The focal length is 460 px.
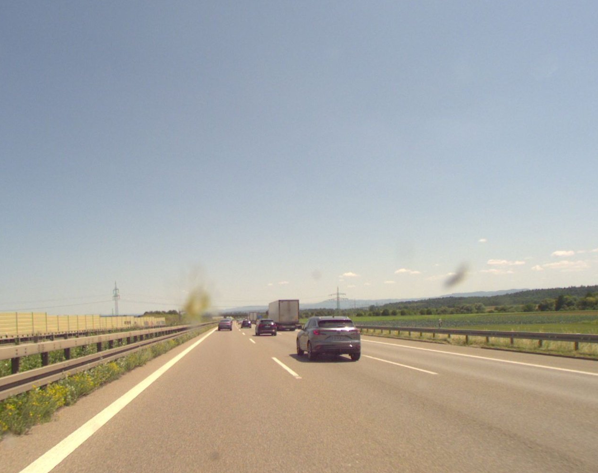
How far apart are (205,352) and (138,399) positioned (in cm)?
1279

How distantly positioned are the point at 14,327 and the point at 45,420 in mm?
58883

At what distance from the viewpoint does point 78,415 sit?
666 cm

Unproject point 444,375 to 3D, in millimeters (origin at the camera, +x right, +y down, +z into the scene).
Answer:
(3754, 3648, 12627)

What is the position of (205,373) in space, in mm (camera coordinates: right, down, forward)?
(-2667, 3792, 12439)

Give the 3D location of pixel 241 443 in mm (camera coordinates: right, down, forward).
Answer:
(-719, 2523, 5400)

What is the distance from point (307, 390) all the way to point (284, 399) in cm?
119

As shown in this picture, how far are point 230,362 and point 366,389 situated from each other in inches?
289

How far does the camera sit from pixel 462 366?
14.7m

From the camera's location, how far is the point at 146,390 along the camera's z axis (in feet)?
30.2

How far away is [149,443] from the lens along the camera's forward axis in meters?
5.18

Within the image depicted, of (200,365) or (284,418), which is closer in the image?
(284,418)

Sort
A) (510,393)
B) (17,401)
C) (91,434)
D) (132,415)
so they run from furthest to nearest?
(510,393), (132,415), (17,401), (91,434)

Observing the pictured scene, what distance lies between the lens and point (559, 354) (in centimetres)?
1855

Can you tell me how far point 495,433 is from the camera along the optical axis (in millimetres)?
6236

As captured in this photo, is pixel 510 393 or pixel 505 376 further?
pixel 505 376

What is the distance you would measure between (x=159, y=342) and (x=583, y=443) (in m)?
17.1

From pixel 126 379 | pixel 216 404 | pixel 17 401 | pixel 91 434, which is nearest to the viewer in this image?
pixel 91 434

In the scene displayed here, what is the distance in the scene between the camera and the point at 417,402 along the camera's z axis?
8.45 m

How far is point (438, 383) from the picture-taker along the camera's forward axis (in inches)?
430

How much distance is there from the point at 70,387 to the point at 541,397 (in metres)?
8.81

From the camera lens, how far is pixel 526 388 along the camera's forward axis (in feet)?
34.0

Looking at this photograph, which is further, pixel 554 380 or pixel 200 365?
pixel 200 365
